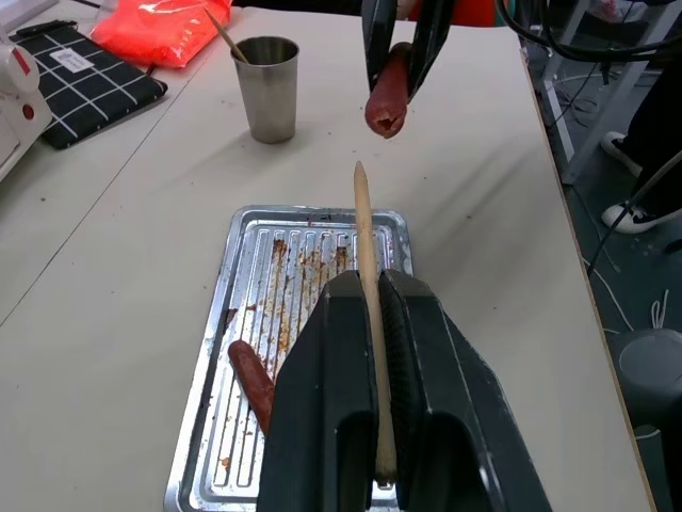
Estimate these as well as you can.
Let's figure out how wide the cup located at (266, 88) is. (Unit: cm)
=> 5.0 cm.
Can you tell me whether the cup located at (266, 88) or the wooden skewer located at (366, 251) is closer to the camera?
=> The wooden skewer.
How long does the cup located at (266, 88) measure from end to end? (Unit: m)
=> 0.096 m.
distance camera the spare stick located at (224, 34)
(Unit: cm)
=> 37.4 cm.
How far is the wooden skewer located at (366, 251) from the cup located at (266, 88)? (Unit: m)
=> 0.313 m.
